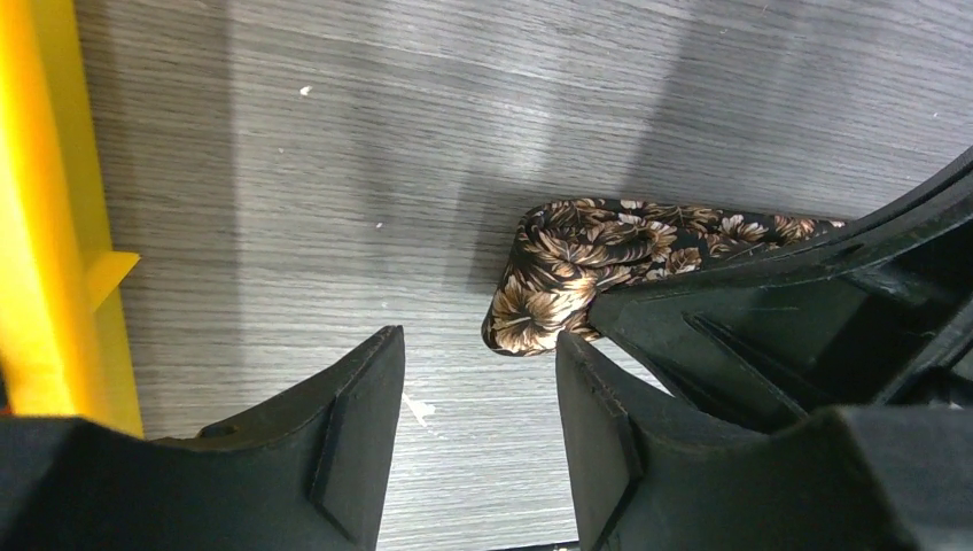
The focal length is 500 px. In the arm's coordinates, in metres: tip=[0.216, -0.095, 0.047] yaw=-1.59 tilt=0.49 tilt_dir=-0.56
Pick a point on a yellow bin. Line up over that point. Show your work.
Yellow bin: at (65, 361)
Spot straight below the gripper: (453, 287)
Gap right in the image ≈ -0.090 m
Gap up in the image ≈ 0.025 m, ignoring height (the point only appears below the landing spot because of the viewpoint)
Image right, in the arm's axes = (cos(yaw), sin(yaw)) = (cos(-1.59), sin(-1.59)) = (-0.019, -1.000)
Image up, in the arm's axes = (-sin(yaw), cos(yaw)) = (1.000, -0.019)
Move = gap right × image right + gap up × image up = -0.090 × (-0.019, -1.000) + 0.025 × (1.000, -0.019) = (0.027, 0.090) m
Goal = tip + move = (0.216, -0.095) + (0.027, 0.090) = (0.243, -0.005) m
Distance to move = √(0.027² + 0.090²) = 0.094 m
Lined up before the move (within 0.02 m)? 0.094 ≥ 0.02, so no
